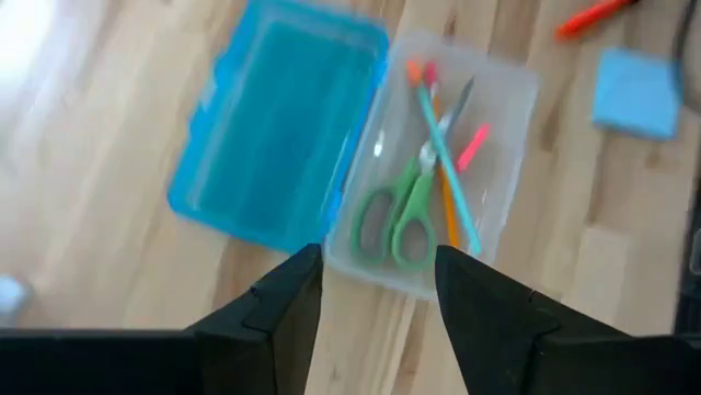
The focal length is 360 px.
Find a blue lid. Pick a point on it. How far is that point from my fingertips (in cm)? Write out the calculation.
Where the fingertips would meet: pixel (386, 262), depth ≈ 11.0 cm
Blue lid: pixel (278, 121), depth ≈ 33.2 cm
Ahead = object depth - fingertip depth = 33.2 - 11.0 = 22.2 cm
Right of the fingertips ≈ -8.0 cm
Down from the fingertips ≈ -9.3 cm
Total distance = √(ahead² + right² + down²) = √(22.2² + (-8.0)² + (-9.3)²) = 25.4 cm
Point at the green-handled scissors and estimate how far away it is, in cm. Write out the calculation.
Location: (405, 193)
Edge pixels: (359, 205), (428, 205)
Size in the image = 428 - 359 = 69 px
Physical size ≈ 6.1 cm
Depth = focal length · physical size / size in the image = 360 · 6.1 / 69 = 31.8 cm
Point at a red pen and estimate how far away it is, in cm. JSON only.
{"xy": [573, 27], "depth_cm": 35.4}
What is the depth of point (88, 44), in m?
0.339
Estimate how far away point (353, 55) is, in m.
0.343
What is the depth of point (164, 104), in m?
0.333
